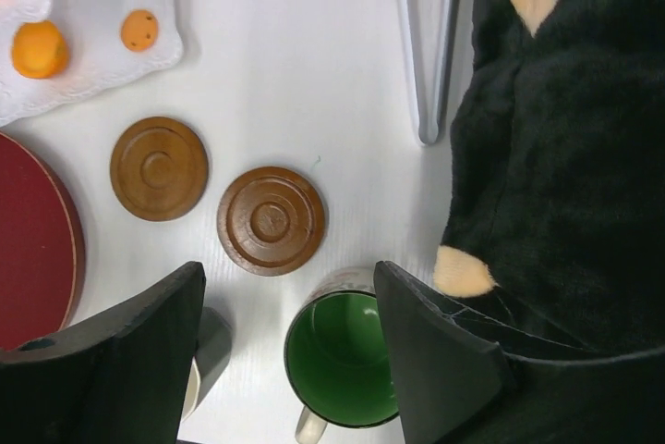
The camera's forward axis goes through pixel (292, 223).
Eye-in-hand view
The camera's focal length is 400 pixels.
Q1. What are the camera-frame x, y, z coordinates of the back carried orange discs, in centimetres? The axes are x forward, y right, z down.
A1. [41.5, -26.5, -18.4]

